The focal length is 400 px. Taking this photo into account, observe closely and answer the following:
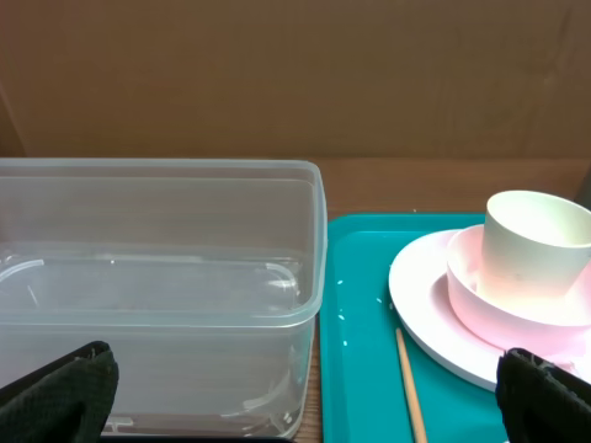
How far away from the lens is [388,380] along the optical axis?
27.3cm

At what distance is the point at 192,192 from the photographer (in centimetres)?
35.6

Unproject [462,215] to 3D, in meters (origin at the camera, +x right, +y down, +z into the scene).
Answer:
(0.182, -0.006, 0.431)

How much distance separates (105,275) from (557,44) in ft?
2.024

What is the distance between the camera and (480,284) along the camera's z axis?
309 mm

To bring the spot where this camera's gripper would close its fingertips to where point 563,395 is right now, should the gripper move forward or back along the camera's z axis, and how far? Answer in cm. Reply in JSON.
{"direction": "back", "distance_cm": 2.5}

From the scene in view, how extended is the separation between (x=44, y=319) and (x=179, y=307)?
5.61 inches

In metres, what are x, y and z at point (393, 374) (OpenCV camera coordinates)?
(0.069, 0.108, 0.278)

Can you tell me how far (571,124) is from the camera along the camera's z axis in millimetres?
578

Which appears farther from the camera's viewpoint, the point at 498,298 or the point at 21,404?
the point at 498,298

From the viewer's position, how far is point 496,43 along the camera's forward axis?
521 mm

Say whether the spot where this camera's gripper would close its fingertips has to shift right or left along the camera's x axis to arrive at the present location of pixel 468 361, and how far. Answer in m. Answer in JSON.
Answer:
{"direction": "right", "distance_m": 0.119}

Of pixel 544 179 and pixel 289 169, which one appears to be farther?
pixel 544 179

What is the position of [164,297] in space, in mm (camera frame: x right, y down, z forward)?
(-113, 66, 350)

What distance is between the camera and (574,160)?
1.926 feet

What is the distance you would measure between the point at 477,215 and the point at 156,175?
331mm

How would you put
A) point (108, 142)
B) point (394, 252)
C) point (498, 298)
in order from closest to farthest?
point (498, 298) < point (394, 252) < point (108, 142)

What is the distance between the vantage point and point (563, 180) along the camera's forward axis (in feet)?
1.748

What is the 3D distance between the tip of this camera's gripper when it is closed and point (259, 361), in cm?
14.3

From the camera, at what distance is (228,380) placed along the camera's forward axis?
0.236 m

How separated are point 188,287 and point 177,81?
33.3 cm

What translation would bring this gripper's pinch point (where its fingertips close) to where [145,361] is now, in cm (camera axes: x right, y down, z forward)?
(-8.7, 4.5, 13.4)

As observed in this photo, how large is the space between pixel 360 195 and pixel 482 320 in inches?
9.89

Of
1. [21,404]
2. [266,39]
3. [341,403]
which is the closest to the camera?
[21,404]

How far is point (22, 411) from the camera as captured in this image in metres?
0.067

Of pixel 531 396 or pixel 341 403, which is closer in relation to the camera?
pixel 531 396

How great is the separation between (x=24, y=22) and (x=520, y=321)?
65.9 centimetres
